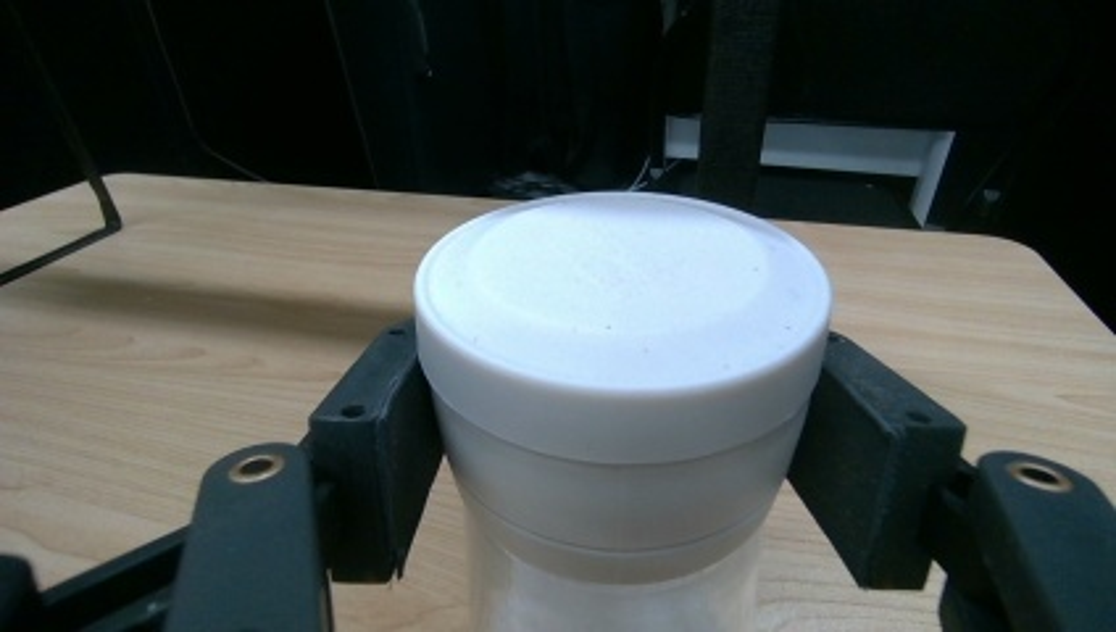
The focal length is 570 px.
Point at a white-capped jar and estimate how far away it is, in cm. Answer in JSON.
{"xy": [622, 309], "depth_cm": 7.3}
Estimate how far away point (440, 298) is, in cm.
7.5
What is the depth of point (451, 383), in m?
0.071
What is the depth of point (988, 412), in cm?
21.3
